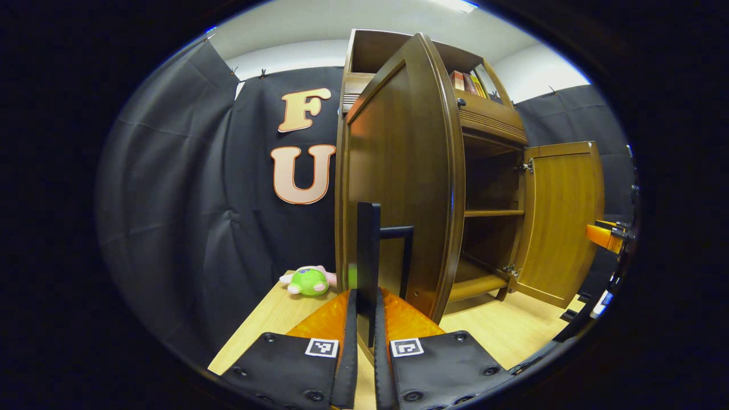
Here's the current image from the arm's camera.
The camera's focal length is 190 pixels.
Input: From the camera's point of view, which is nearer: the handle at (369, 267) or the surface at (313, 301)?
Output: handle at (369, 267)
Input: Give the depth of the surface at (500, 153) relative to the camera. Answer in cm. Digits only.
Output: 49.8
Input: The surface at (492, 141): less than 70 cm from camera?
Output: Yes
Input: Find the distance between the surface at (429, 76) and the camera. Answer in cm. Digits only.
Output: 11.5
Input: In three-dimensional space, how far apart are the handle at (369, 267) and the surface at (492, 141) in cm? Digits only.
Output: 53.0
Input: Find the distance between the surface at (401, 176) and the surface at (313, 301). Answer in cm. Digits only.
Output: 61.8
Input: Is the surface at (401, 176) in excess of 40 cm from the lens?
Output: No
